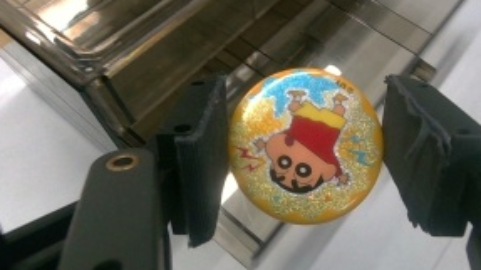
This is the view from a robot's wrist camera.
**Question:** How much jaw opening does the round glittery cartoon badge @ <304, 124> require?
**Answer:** about 1.6 inches

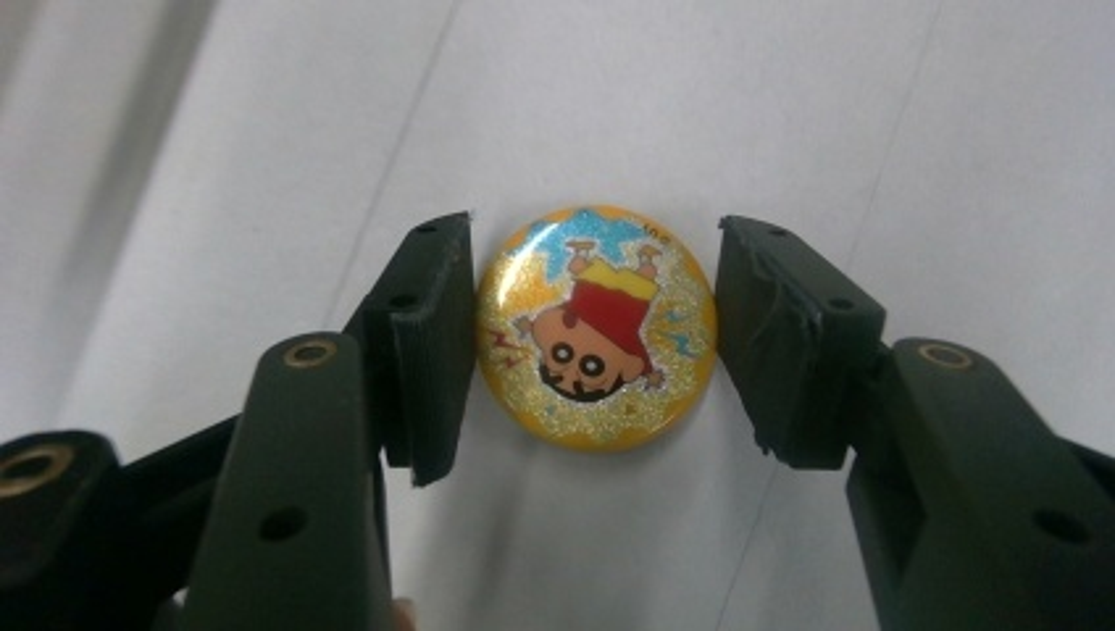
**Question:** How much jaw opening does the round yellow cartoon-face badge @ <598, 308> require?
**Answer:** about 1.6 inches

